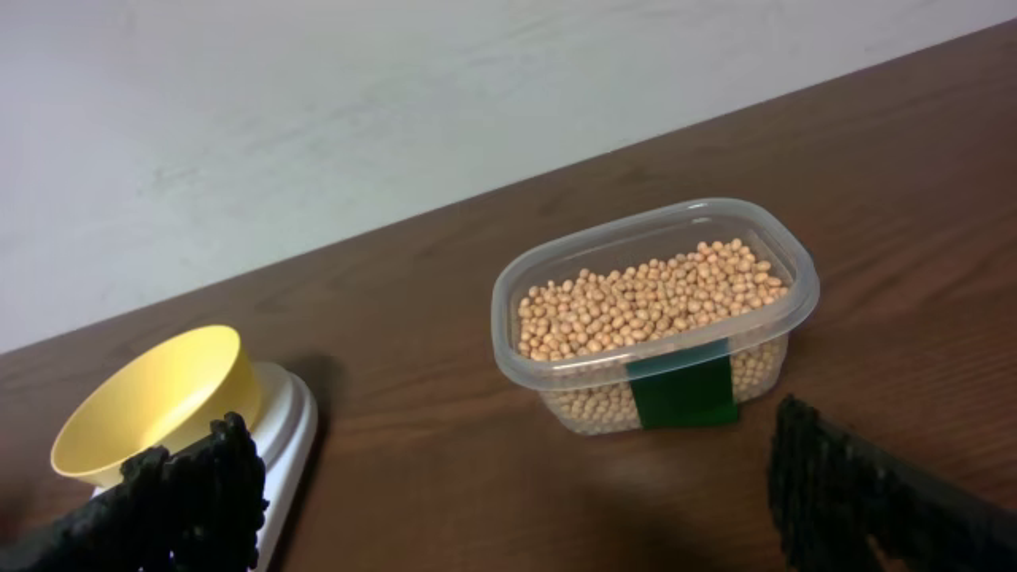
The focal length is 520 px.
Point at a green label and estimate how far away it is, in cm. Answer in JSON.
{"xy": [684, 396], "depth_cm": 25.1}
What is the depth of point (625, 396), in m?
0.253
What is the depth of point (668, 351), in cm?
22.5
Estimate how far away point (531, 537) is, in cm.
25.3
